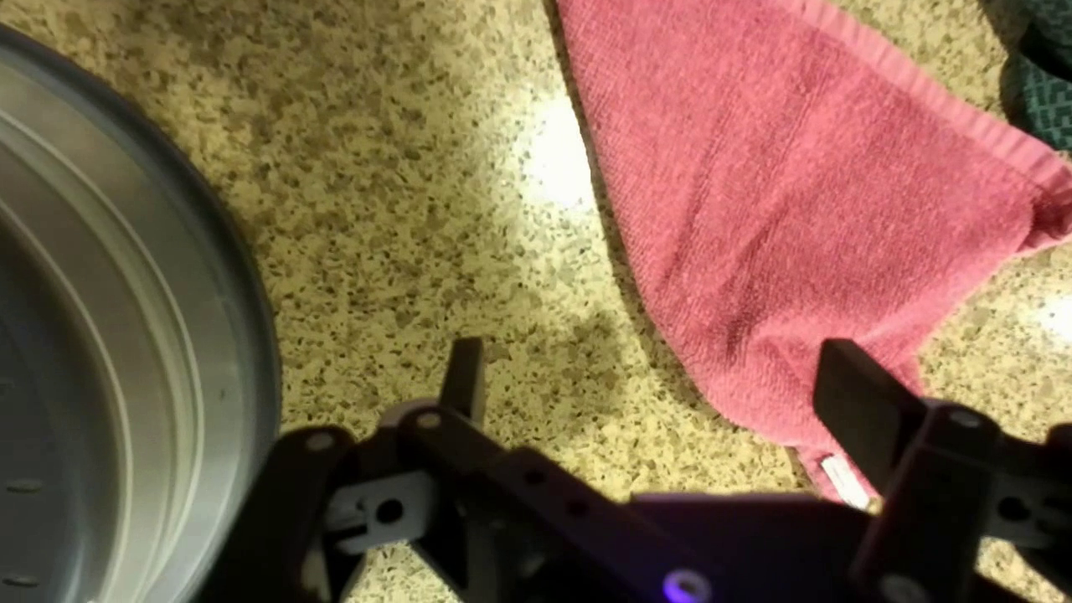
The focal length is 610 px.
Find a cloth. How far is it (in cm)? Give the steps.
Pixel: (787, 208)
Endpoints: (646, 308), (885, 39)
Size in the image = sqrt((885 - 646)^2 + (308 - 39)^2) = 360 px
True size ≈ 15.2 cm
Depth = focal length * true size / size in the image = 610 * 15.2 / 360 = 25.8 cm
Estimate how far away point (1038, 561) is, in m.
0.113
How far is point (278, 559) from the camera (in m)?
0.081
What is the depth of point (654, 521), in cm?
9.0
